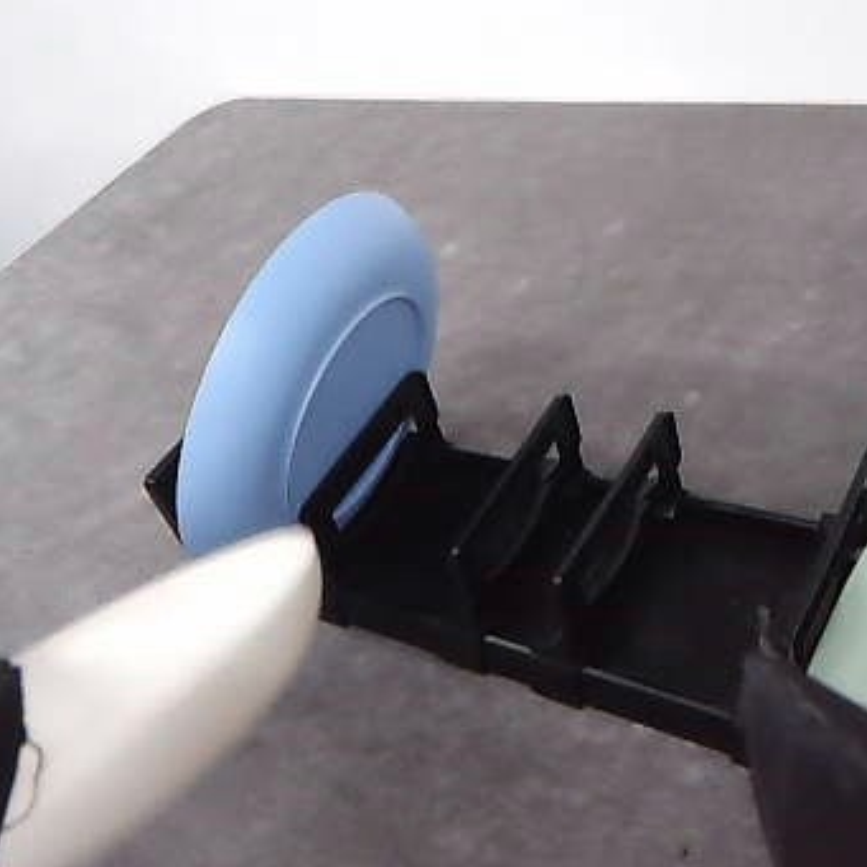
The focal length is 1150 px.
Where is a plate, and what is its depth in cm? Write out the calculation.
Location: (334, 321)
Edge pixels: (178, 507), (418, 230)
Apparent size = sqrt((418 - 178)^2 + (507 - 230)^2) = 367 px
Actual size ≈ 17.0 cm
Distance from the camera = focal length * actual size / apparent size = 1150 * 17.0 / 367 = 53.3 cm
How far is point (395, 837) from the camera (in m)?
0.475
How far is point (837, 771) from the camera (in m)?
0.102
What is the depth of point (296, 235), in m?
0.482
